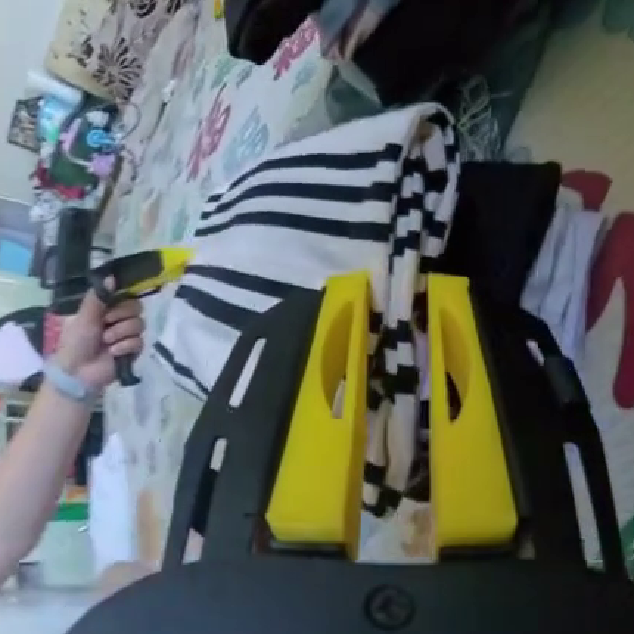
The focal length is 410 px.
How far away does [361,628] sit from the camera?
4.5 centimetres

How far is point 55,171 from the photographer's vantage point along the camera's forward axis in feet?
7.220

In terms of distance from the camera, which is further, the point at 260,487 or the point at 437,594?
the point at 260,487

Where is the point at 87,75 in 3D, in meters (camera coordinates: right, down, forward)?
(-1.302, -1.253, 1.862)

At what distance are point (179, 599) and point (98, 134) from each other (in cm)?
248.5

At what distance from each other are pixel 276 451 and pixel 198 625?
3.4 cm

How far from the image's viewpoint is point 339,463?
0.233 ft

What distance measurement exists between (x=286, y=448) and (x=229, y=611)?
1.24 inches

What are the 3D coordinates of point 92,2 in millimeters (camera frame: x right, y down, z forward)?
(-1172, -1465, 1516)

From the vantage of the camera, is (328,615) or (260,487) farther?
(260,487)

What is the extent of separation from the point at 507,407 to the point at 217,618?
0.202 ft

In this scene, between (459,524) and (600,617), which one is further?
(459,524)

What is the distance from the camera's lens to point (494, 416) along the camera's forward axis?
7.3 centimetres

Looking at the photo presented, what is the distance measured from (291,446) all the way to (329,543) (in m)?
0.019

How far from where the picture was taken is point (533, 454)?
6.5cm

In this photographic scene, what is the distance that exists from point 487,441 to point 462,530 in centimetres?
1.8

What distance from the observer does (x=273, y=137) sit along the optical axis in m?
0.430

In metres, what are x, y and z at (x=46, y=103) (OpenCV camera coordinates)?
(-1.631, -1.174, 1.969)

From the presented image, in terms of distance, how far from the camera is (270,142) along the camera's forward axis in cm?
43.5

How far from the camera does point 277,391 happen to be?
8.5 centimetres

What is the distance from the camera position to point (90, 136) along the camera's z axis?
197.3cm
